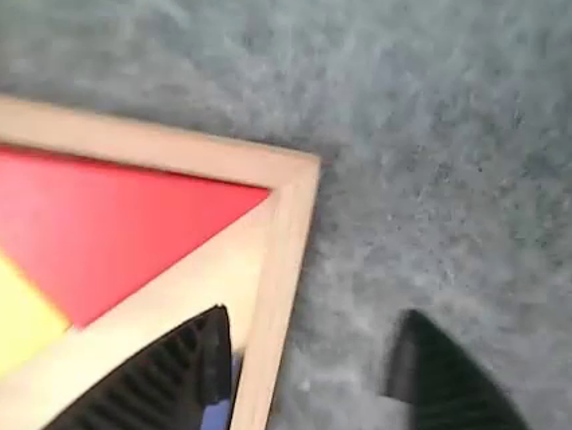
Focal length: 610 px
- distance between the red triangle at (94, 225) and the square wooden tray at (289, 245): 5.4 centimetres
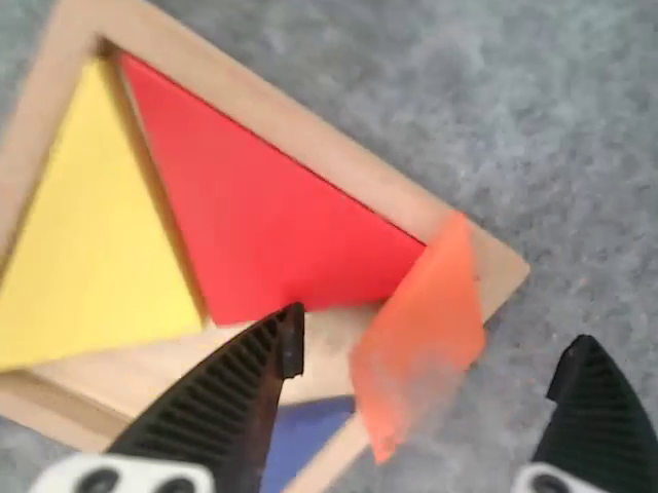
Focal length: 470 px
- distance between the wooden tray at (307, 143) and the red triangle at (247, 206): 2.1 centimetres
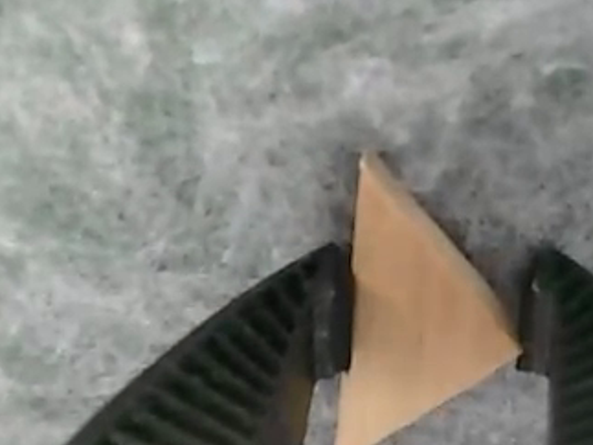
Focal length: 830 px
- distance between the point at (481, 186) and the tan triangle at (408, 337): 2.3 centimetres
